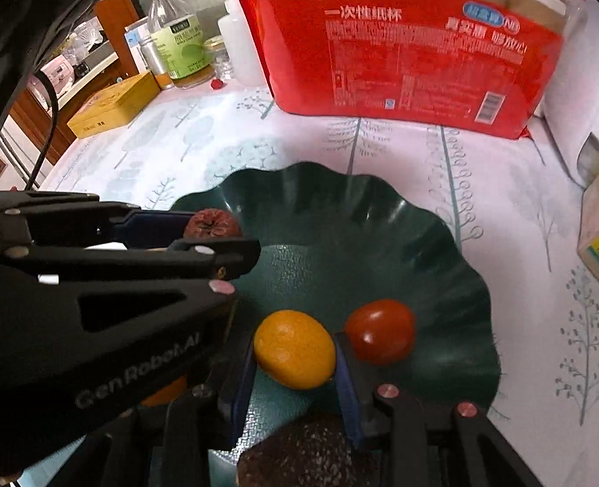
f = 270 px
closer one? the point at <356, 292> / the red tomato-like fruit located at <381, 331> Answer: red tomato-like fruit located at <381, 331>
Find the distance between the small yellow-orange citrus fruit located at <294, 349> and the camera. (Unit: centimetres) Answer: 10.0
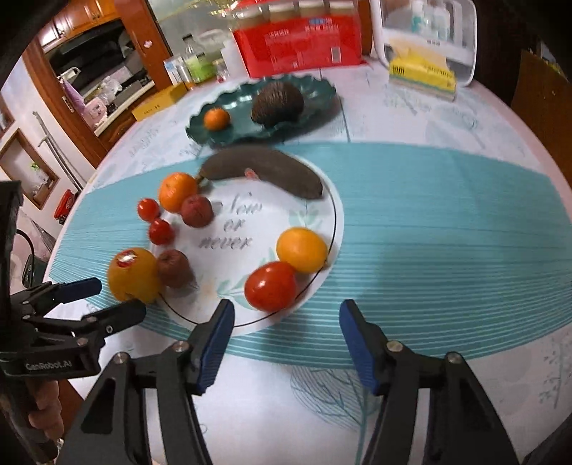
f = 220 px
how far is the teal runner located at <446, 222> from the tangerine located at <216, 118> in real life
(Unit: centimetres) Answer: 32.0
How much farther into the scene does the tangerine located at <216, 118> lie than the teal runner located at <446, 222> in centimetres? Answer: 11.7
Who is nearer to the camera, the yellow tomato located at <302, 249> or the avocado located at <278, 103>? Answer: yellow tomato
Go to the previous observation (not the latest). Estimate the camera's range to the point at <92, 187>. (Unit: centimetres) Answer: 26.5
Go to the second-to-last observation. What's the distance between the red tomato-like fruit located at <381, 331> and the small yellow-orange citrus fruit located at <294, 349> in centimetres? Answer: 4.2
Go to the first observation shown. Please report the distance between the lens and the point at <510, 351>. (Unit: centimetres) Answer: 12.2
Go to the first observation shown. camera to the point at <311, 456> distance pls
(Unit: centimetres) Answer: 7.2
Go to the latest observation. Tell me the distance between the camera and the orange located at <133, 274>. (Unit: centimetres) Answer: 14.4
